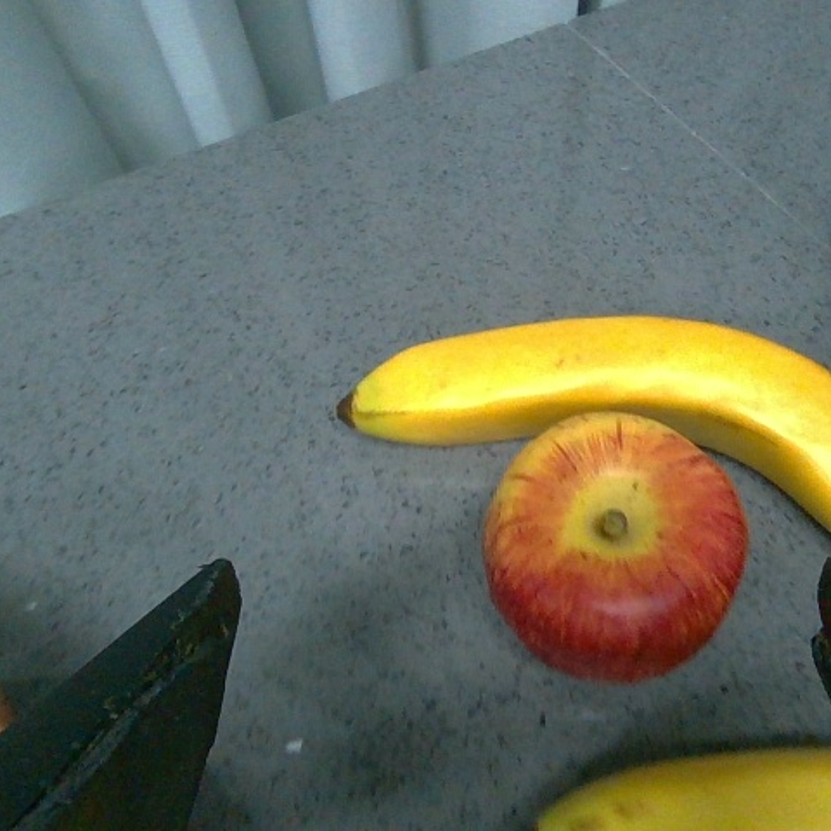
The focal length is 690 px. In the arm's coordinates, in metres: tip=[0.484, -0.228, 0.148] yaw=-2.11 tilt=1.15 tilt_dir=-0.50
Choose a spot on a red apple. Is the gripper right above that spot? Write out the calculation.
Red apple: pixel (617, 541)
Spot straight below the gripper: (503, 739)
Error right in the picture ≈ 0.027 m
Error up in the picture ≈ 0.031 m
Picture right, in the arm's axes = (cos(yaw), sin(yaw)) = (cos(-2.11), sin(-2.11)) = (-0.513, -0.858)
Picture up, in the arm's axes = (-sin(yaw), cos(yaw)) = (0.858, -0.513)
Move = error right × picture right + error up × picture up = 0.027 × (-0.513, -0.858) + 0.031 × (0.858, -0.513) = (0.013, -0.039) m
Goal = tip + move = (0.484, -0.228) + (0.013, -0.039) = (0.497, -0.267) m
Length of the move = √(0.013² + (-0.039)²) = 0.041 m
Lined up (within 0.02 m)? 0.041 ≥ 0.02, so no
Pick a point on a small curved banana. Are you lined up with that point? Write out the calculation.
Small curved banana: pixel (662, 388)
Spot straight below the gripper: (503, 739)
Error right in the picture ≈ 0.052 m
Error up in the picture ≈ 0.095 m
Picture right, in the arm's axes = (cos(yaw), sin(yaw)) = (cos(-2.11), sin(-2.11)) = (-0.513, -0.858)
Picture up, in the arm's axes = (-sin(yaw), cos(yaw)) = (0.858, -0.513)
Move = error right × picture right + error up × picture up = 0.052 × (-0.513, -0.858) + 0.095 × (0.858, -0.513) = (0.055, -0.093) m
Goal = tip + move = (0.484, -0.228) + (0.055, -0.093) = (0.539, -0.321) m
Length of the move = √(0.055² + (-0.093)²) = 0.108 m
Lined up (within 0.02 m)? 0.108 ≥ 0.02, so no
